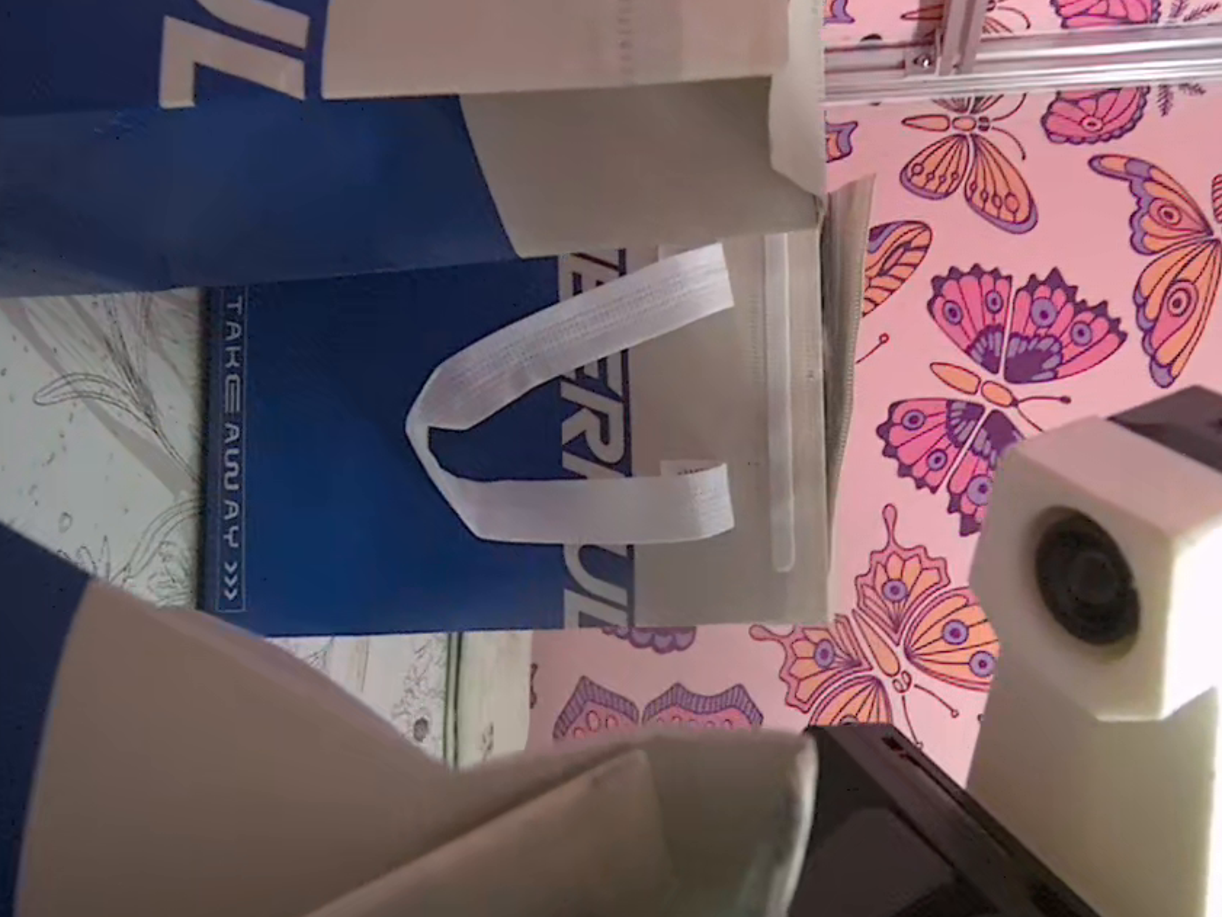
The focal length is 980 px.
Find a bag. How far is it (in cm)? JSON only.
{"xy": [528, 443], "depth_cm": 41.7}
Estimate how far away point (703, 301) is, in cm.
39.5
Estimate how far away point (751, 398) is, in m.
0.408
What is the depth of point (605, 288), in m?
0.401
